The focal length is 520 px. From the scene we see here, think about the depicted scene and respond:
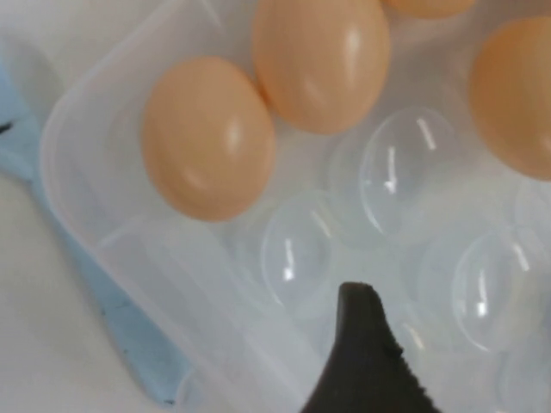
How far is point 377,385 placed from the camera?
7.1 centimetres

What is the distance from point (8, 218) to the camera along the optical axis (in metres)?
0.212

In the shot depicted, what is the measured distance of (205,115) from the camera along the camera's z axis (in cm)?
14.8

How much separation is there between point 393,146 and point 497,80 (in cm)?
4.7

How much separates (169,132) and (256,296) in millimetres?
86

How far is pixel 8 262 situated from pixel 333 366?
181 millimetres

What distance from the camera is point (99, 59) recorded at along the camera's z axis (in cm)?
19.5

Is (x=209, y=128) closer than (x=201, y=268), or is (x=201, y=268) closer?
(x=209, y=128)

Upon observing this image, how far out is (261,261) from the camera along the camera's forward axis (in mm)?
206

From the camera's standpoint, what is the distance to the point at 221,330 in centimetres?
21.5

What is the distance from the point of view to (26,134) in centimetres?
19.6

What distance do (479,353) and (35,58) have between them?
205mm

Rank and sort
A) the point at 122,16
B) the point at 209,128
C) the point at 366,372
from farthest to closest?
the point at 122,16 → the point at 209,128 → the point at 366,372

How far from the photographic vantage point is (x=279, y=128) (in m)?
0.193

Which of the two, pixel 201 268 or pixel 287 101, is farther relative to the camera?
pixel 201 268

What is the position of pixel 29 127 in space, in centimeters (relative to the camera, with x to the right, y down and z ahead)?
(-9.1, -3.1, 19.5)

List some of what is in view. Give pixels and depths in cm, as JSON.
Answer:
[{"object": "corner egg", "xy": [207, 138], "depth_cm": 14.9}, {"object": "pale blue clip", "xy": [116, 320], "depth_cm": 21.2}, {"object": "box wall", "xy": [103, 219], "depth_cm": 20.6}]

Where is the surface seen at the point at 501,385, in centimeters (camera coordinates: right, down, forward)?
(8.9, 7.0, 21.1)
